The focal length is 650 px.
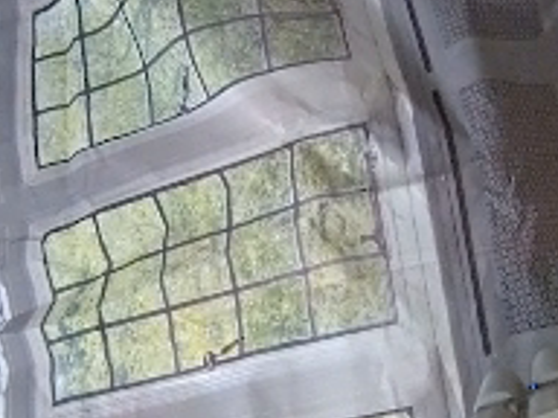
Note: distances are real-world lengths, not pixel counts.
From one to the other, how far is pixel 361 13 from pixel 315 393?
0.329 metres

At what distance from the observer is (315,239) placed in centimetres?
55.5

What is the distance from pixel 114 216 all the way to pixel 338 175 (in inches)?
8.98

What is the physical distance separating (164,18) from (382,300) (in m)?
0.316

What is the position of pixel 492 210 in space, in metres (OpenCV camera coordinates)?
(0.178, -0.001, 0.521)

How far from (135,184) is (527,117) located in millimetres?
367

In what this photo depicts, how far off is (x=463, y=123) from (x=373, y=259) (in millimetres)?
136

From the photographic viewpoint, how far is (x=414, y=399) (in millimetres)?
496

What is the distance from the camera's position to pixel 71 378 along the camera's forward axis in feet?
2.135

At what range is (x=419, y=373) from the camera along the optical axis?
0.499 metres

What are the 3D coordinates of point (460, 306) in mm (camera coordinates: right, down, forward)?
(148, 71, 504)

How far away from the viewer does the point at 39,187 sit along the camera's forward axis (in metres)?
0.733

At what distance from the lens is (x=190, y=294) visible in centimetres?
60.6

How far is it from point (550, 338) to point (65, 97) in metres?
0.528

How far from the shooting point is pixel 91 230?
68.5cm

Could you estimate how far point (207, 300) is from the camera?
1.956 ft

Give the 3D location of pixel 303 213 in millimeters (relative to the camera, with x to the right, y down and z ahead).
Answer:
(25, 5, 567)

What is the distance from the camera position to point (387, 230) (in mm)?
540

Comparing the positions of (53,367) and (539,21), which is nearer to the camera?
(539,21)
